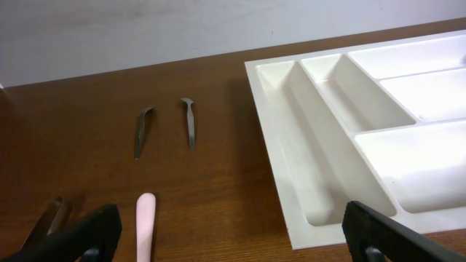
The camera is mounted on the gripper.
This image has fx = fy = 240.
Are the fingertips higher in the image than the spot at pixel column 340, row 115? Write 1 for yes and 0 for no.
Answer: 0
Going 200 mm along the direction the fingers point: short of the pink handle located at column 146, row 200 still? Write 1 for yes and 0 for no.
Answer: 0
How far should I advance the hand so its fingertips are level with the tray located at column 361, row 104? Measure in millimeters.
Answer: 268
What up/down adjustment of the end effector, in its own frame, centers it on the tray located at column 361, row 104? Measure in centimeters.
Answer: down: 4.8
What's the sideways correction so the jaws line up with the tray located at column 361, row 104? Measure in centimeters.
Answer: right: 19.3
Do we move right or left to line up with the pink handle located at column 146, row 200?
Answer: left
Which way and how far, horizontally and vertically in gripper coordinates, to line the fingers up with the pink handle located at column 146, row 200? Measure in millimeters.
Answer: left: 101, down: 121
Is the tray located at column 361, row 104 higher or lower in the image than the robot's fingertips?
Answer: higher
